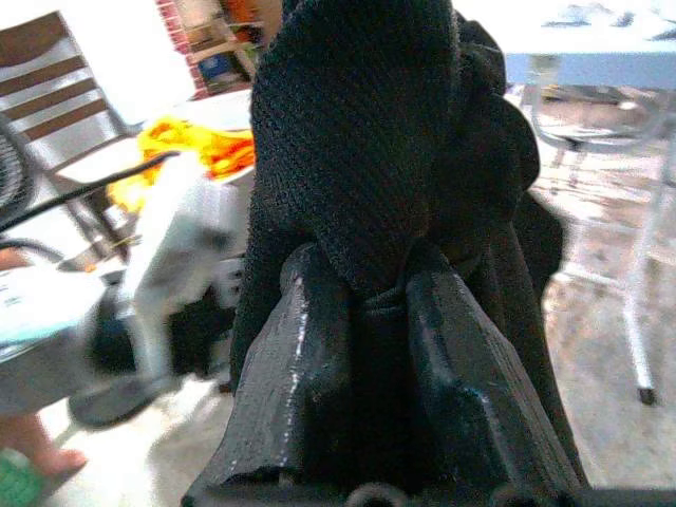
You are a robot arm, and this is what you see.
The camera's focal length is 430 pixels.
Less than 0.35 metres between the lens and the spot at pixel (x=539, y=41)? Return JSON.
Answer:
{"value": false}
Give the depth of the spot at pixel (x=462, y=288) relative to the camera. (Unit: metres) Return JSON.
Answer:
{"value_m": 0.071}
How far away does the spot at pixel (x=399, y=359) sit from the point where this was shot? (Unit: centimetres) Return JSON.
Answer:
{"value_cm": 7.0}
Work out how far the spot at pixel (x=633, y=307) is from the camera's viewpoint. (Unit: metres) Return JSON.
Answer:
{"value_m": 0.929}
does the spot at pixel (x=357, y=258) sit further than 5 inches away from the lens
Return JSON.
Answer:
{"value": false}
